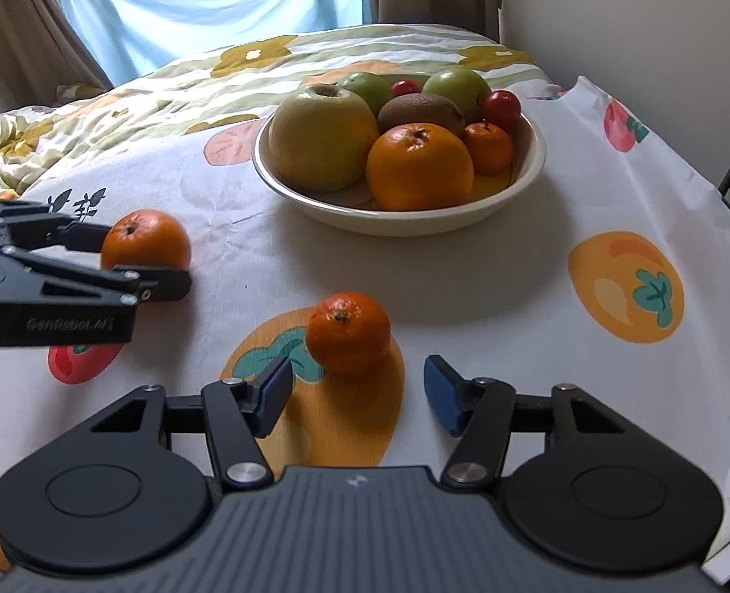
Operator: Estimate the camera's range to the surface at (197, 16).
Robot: 111.9 cm
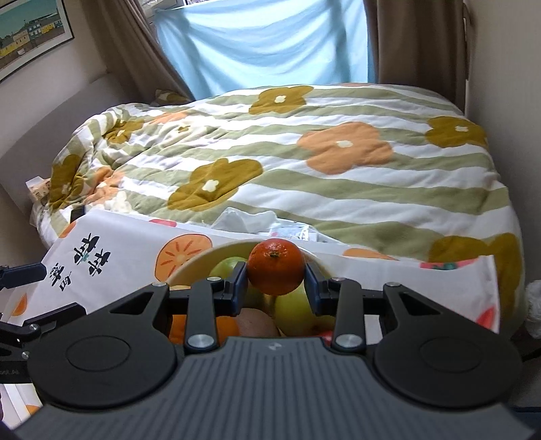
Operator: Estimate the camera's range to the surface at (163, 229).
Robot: 36.2 cm
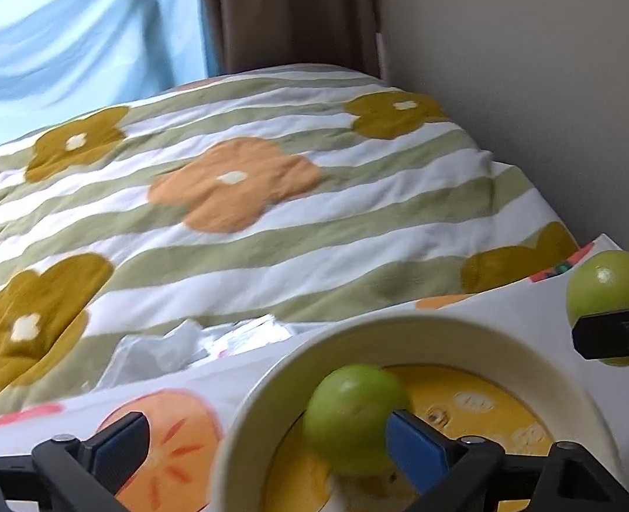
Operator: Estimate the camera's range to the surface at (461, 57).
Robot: 98.0 cm
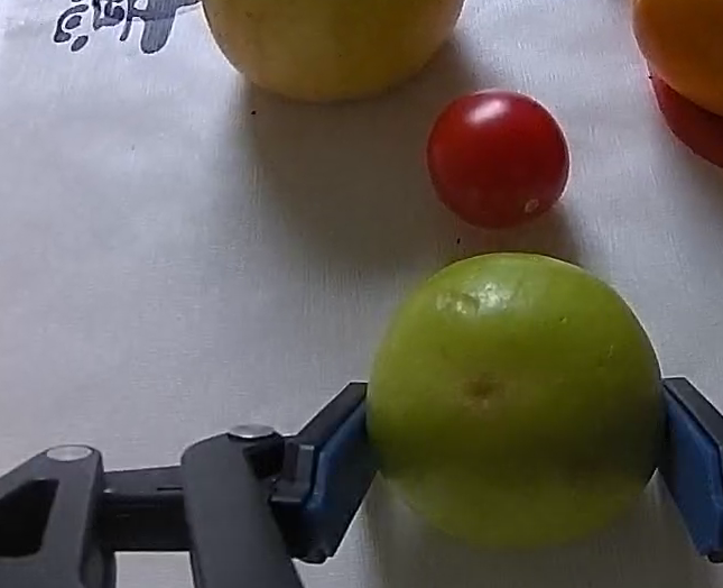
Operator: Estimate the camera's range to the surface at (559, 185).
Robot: 18.8 cm
